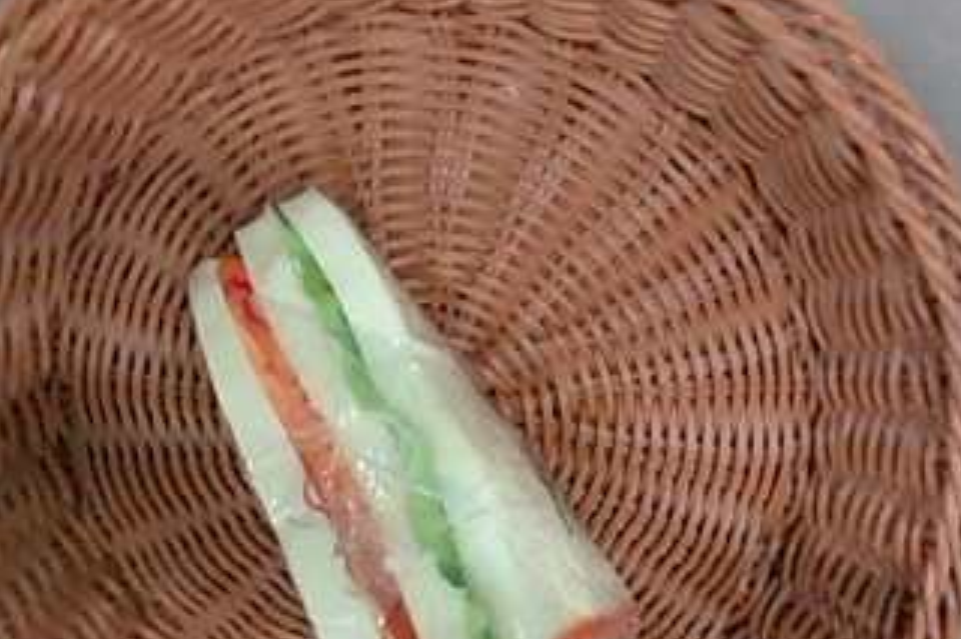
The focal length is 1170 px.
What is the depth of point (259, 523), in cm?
33.8
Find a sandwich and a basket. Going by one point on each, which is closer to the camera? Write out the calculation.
Sandwich: pixel (466, 604), depth ≈ 23.8 cm
Basket: pixel (626, 151), depth ≈ 31.1 cm
Compare the depths: 23.8 < 31.1
Closer to the camera: sandwich
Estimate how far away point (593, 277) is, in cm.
31.5
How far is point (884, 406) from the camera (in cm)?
29.9
